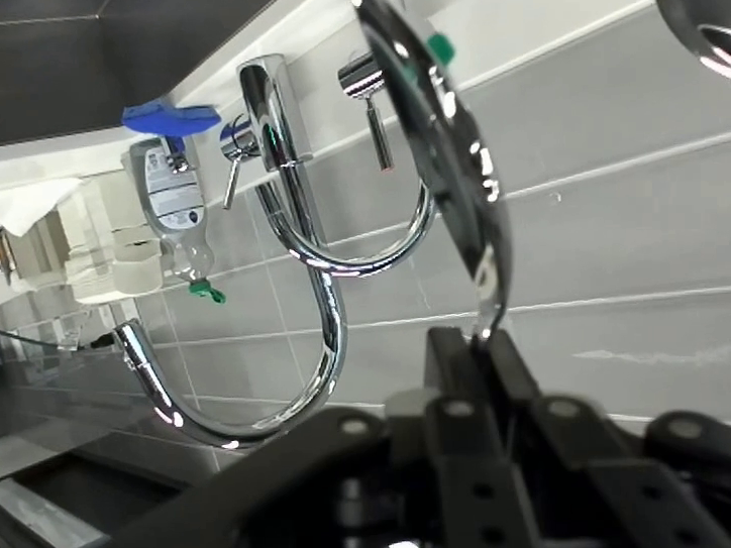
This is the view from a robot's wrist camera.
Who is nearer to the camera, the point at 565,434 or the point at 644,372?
the point at 565,434
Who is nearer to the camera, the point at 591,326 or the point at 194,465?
the point at 591,326
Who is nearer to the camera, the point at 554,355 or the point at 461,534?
the point at 461,534
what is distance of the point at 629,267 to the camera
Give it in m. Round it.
0.59 m
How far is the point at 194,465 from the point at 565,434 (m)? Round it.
1.45 m
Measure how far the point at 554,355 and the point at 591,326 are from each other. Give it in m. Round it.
0.05 m
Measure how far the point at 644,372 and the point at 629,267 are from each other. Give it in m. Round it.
0.09 m
